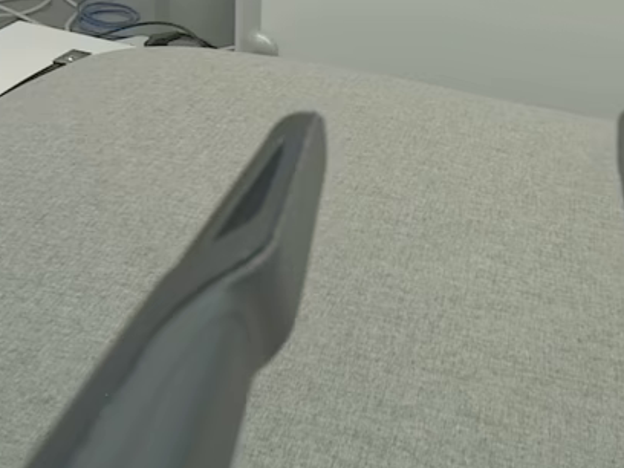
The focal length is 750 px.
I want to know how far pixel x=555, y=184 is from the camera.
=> About 39.7 centimeters.
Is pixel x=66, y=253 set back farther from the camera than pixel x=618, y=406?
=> Yep.
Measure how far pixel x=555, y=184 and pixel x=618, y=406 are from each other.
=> About 14.6 centimeters.
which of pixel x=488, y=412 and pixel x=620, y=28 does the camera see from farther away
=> Pixel x=620, y=28.
